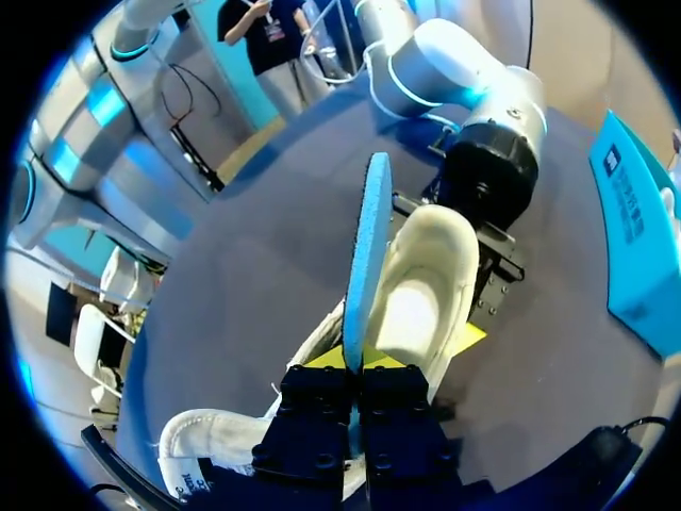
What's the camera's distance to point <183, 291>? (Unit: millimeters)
271 millimeters
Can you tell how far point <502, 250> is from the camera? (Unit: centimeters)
14.9 centimeters
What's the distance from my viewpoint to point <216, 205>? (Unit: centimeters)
33.4 centimeters
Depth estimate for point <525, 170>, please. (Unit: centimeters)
9.8 centimeters
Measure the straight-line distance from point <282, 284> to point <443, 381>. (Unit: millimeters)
196 millimeters
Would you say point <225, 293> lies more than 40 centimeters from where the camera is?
No
